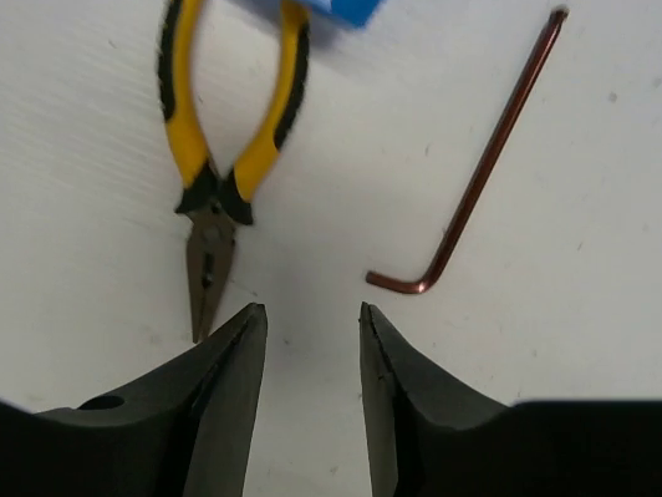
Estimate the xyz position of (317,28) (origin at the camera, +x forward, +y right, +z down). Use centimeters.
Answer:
(20.1, -0.5, -9.0)

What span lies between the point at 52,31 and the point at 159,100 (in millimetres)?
46

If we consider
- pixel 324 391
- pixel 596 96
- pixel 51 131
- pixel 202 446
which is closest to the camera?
pixel 202 446

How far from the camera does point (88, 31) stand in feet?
0.629

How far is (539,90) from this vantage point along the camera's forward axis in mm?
221

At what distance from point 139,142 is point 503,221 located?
17.4cm

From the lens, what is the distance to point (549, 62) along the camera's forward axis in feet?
0.714

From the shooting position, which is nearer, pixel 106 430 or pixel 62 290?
pixel 106 430

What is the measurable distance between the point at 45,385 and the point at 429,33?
0.251 meters

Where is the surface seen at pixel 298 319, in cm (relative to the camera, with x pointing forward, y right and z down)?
(24.9, -1.7, 3.6)

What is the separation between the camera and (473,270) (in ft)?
0.825

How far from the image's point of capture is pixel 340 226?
23.4cm

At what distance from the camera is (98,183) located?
0.213 m

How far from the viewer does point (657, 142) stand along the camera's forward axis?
0.780ft

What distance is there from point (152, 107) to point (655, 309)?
28.5 centimetres

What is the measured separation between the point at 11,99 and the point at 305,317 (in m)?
0.159

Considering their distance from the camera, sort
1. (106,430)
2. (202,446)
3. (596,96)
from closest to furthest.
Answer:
(106,430) < (202,446) < (596,96)

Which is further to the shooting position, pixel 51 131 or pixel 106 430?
pixel 51 131

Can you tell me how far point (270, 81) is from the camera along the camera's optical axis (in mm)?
206

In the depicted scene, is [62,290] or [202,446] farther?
[62,290]

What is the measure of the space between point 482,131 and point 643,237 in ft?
0.368

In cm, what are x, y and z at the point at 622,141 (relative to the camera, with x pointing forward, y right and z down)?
(23.5, 14.2, -5.2)

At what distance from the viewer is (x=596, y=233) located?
25.2 cm
